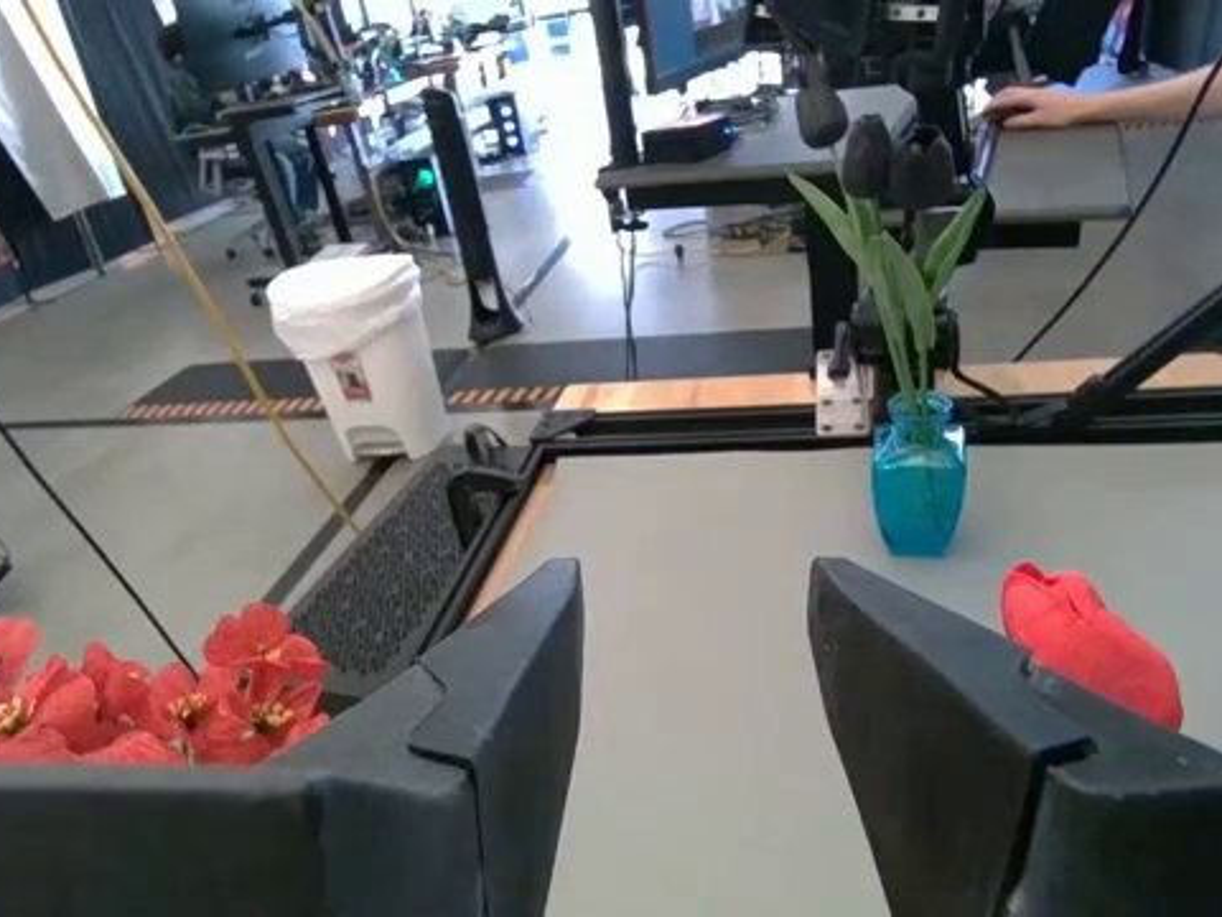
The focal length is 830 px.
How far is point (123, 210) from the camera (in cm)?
518.7
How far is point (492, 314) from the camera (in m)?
3.475
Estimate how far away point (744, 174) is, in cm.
123.4
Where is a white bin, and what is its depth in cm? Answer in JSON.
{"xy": [347, 301], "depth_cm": 232.8}
